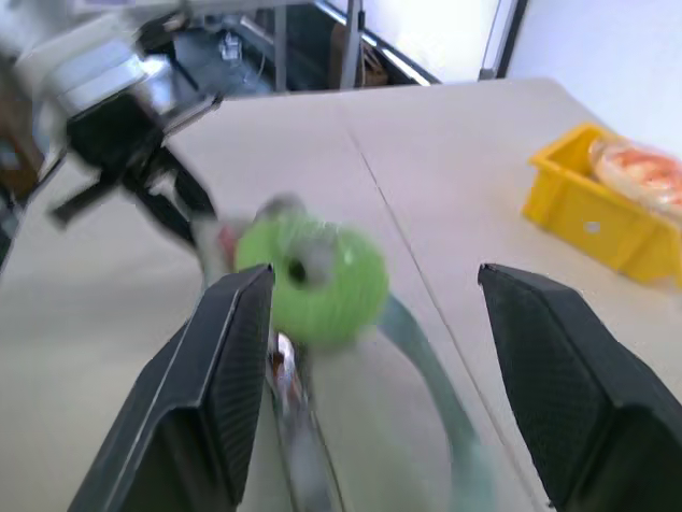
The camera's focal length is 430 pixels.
Can you tell me whether pixel x=366, y=172 or pixel x=580, y=204 is closer to the camera? Tell me briefly.
Between pixel x=366, y=172 and pixel x=580, y=204, the one that comes first in depth is pixel x=580, y=204.
How far into the scene is pixel x=411, y=284, counting from the camera? Tell me briefly.
The range from the camera to pixel x=411, y=284 is 39.6 cm.
Distance of pixel x=74, y=64 from the lens? Tell me briefly.
The camera is separated from pixel x=74, y=64 by 19.4 cm.
Compared with pixel x=240, y=465, is pixel x=67, y=79 closer to the camera? (yes/no)
No
Please give distance of pixel x=240, y=465 from pixel x=74, y=64. Tell me briefly.
Measured point to point, pixel x=240, y=465 and pixel x=74, y=64 are 20.5 cm apart.
